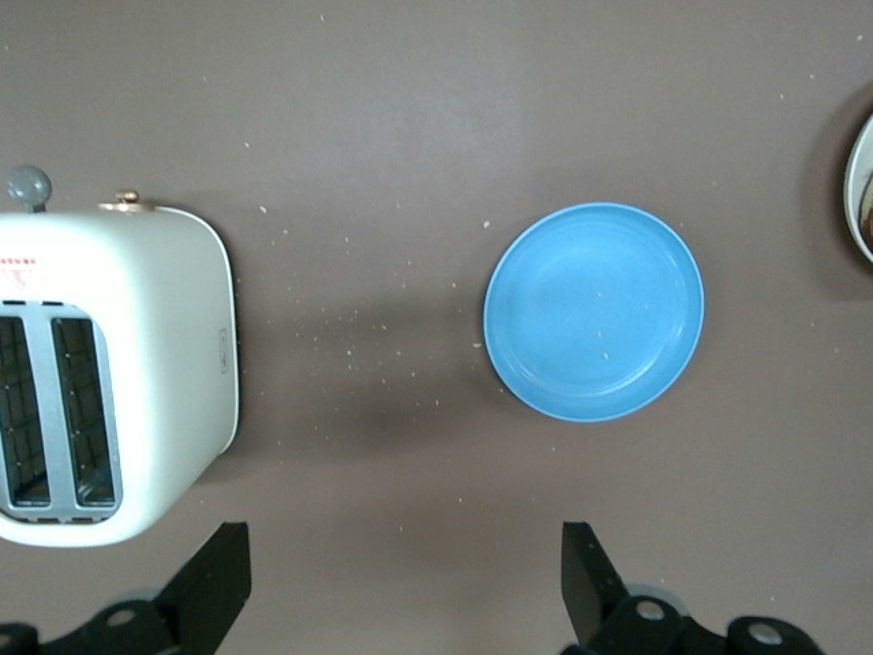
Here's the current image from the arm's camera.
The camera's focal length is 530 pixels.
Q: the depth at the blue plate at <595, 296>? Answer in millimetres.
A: about 484 millimetres
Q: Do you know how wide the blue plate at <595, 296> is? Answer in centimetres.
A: about 19.7 centimetres
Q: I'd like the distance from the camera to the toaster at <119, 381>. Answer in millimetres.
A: about 324 millimetres
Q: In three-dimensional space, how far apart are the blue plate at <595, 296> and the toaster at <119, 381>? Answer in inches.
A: about 15.0 inches
